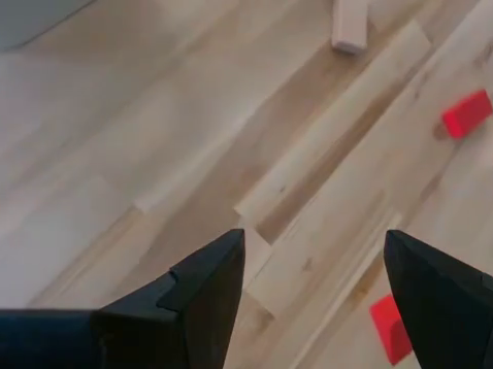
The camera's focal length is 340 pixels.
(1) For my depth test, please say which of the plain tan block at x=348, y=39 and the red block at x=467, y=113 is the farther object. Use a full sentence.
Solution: Measured from the camera, the farther of the plain tan block at x=348, y=39 and the red block at x=467, y=113 is the red block.
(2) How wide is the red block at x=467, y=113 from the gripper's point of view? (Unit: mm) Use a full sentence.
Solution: The red block at x=467, y=113 has a width of 35 mm.
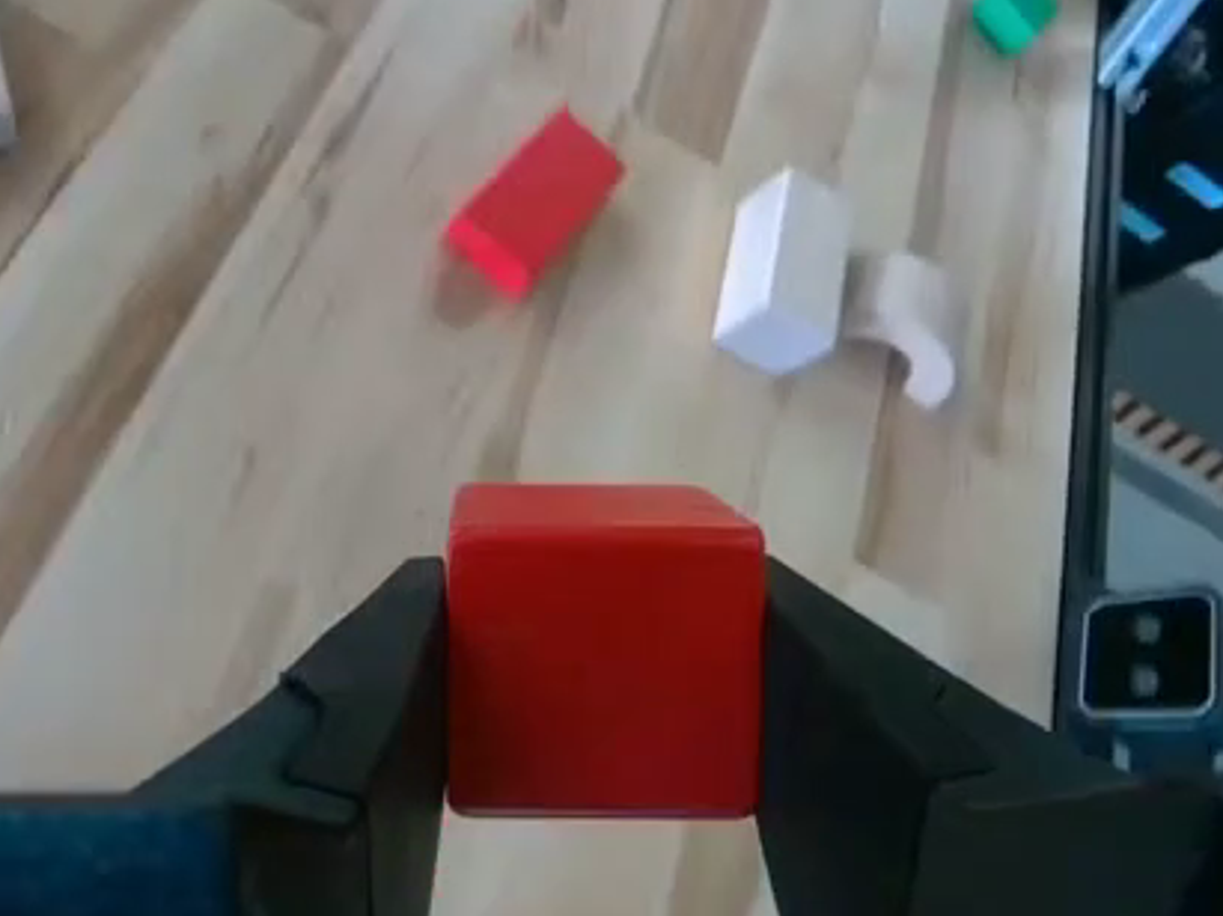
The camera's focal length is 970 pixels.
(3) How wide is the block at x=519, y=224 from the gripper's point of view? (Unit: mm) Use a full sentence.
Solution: The block at x=519, y=224 has a width of 31 mm.
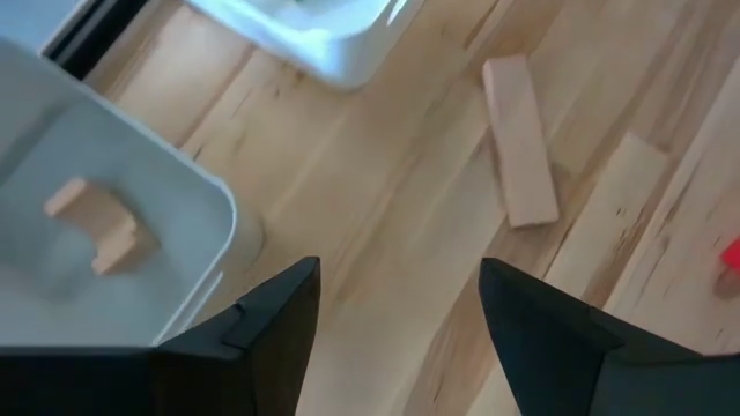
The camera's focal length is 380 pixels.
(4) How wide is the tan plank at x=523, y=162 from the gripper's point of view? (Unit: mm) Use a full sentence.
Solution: The tan plank at x=523, y=162 has a width of 31 mm.
